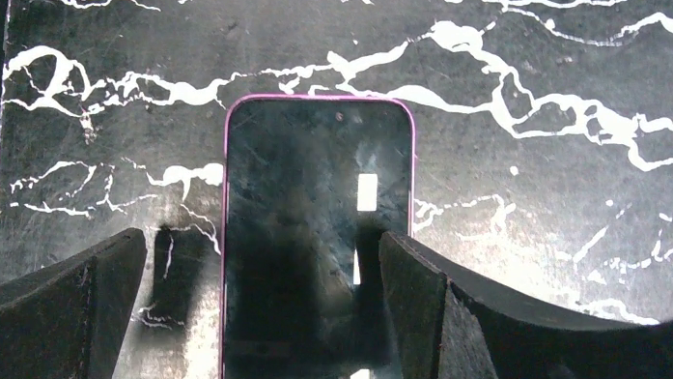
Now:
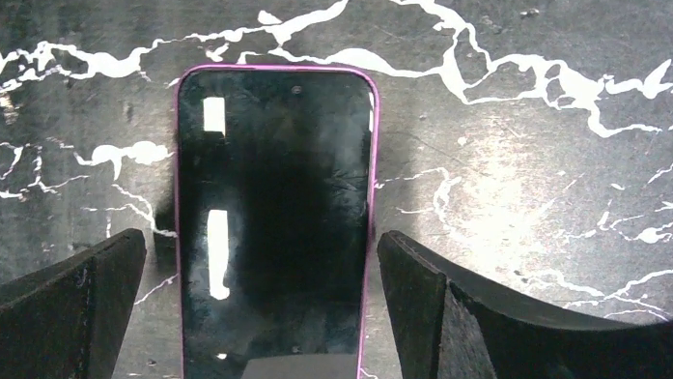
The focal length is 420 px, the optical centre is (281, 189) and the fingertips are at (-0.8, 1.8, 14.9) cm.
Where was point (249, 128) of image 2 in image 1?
[295, 150]
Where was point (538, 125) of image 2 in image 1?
[583, 158]
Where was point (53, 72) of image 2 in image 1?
[136, 99]
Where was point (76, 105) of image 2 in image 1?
[153, 129]
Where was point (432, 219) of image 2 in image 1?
[490, 246]
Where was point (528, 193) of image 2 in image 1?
[581, 222]
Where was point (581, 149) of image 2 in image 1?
[626, 181]
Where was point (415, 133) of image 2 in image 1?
[470, 163]
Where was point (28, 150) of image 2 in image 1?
[101, 169]
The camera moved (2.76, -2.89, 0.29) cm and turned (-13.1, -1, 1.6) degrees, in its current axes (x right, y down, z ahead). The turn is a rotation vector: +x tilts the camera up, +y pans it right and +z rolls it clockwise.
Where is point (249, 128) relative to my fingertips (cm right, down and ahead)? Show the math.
In image 1: (295, 150)
Lens distortion: small
Corrected for the turn = (295, 150) rotated by (13.1, 1, -1.6) degrees = (301, 49)
Disparity in y = 49 − 128 = -79 px
Pixels from centre = 49 − 189 = -140 px
Depth = (focal length × move down − pixels from centre × move ahead) / disparity = (420 × (-2.89) − (-140) × 0.29) / (-79) = (-1213.8 − (-40.6)) / (-79) = -1173.2 / (-79) = 14.9 cm
Right of the camera = (x − centre x) × depth / focal length = (249 − 281) × 14.9 / 420 = -1.1 cm
Down from the camera = (y − centre y) × depth / focal length = (128 − 189) × 14.9 / 420 = -2.2 cm
Offset = (right, down, depth) − fingertips = (-1.1, -2.2, 14.9) − (-0.8, 1.8, 14.9) = (-0.3, -4.0, 0.0) cm
Between the fingers? no
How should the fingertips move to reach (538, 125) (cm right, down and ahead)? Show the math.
In image 1: (583, 158)
Lens distortion: small
Corrected for the turn = (583, 158) rotated by (13.1, 1, -1.6) degrees = (607, 48)
Disparity in y = 48 − 125 = -77 px
Pixels from centre = 48 − 189 = -141 px
Depth = (focal length × move down − pixels from centre × move ahead) / disparity = (420 × (-2.89) − (-141) × 0.29) / (-77) = (-1213.8 − (-40.89)) / (-77) = -1172.91 / (-77) = 15.2 cm
Right of the camera = (x − centre x) × depth / focal length = (538 − 281) × 15.2 / 420 = 9.3 cm
Down from the camera = (y − centre y) × depth / focal length = (125 − 189) × 15.2 / 420 = -2.3 cm
Offset = (right, down, depth) − fingertips = (9.3, -2.3, 15.2) − (-0.8, 1.8, 14.9) = (10.1, -4.1, 0.3) cm
Between the fingers? no
